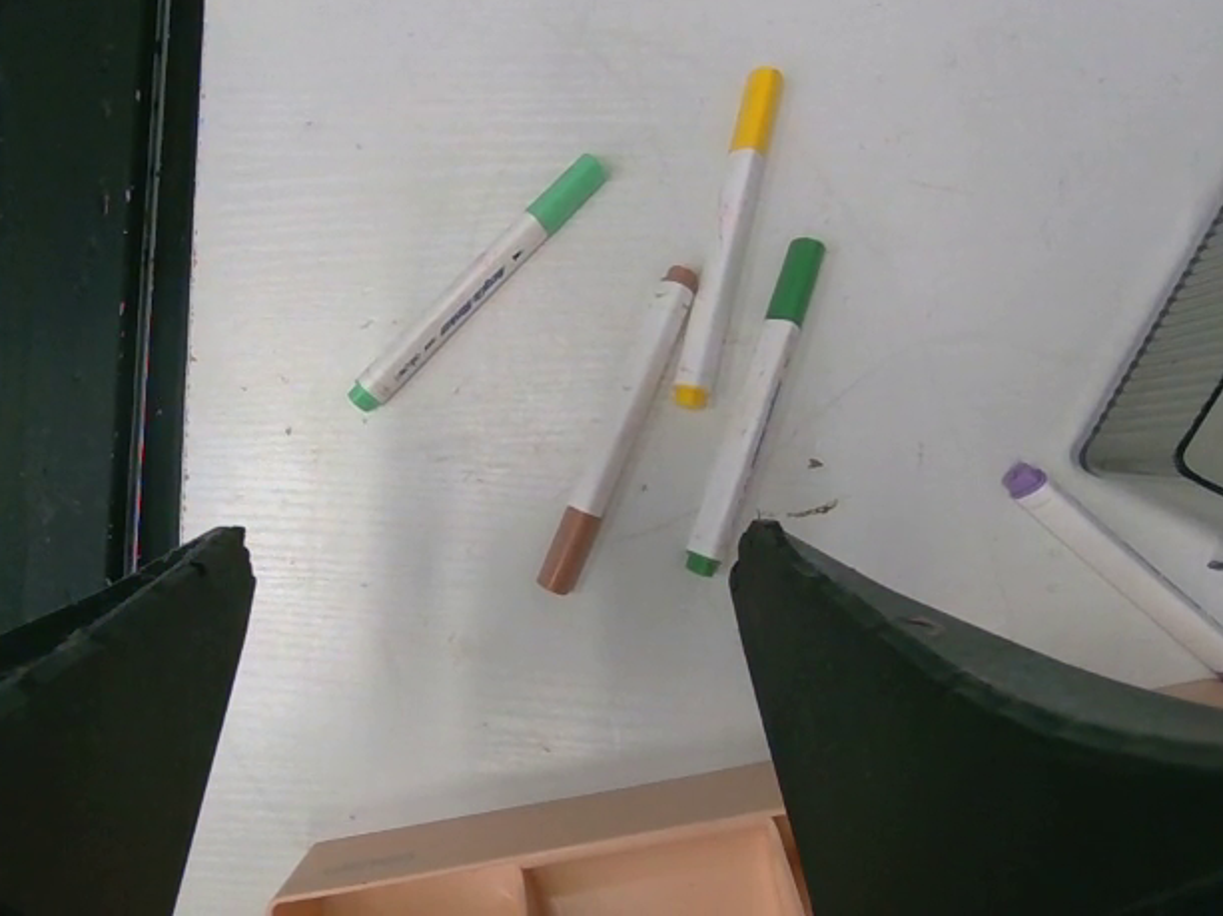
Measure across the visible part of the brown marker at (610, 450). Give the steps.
Real span ~ 12.2 cm
Opposite edges: (556, 591), (682, 268)
Span in pixels = sqrt((682 - 556)**2 + (591 - 268)**2) = 347 px
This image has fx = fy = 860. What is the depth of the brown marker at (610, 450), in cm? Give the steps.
Depth = focal length * real span / span in pixels = 860 * 12.2 / 347 = 30.2 cm
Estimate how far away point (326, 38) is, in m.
0.33
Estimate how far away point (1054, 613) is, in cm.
29.5
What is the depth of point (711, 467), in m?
0.31
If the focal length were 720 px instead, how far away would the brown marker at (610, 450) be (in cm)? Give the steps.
Depth = focal length * real span / span in pixels = 720 * 12.2 / 347 = 25.3 cm
